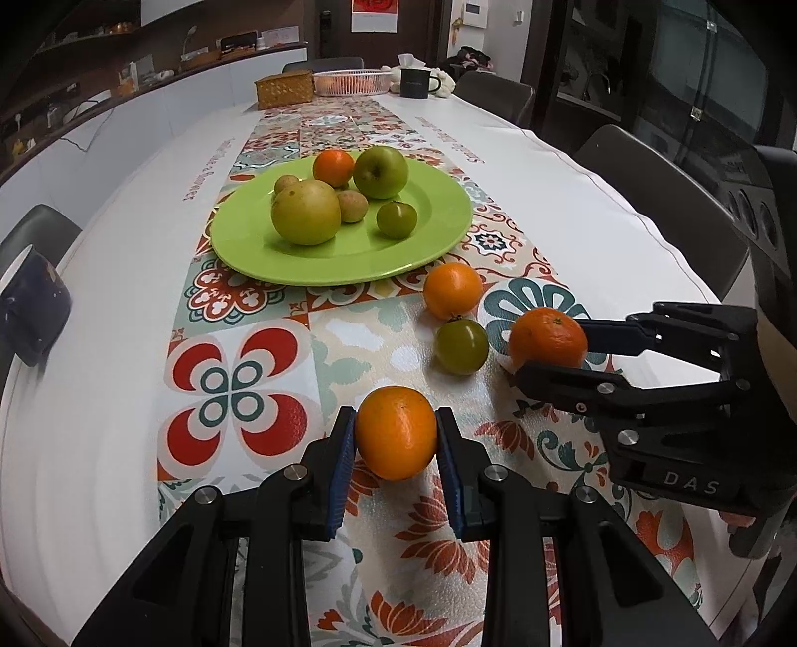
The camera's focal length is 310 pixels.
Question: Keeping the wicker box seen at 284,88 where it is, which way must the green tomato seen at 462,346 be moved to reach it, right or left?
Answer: left

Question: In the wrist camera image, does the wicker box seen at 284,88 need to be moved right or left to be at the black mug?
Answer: right

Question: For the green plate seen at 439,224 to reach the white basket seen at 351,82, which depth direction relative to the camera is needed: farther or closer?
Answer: farther

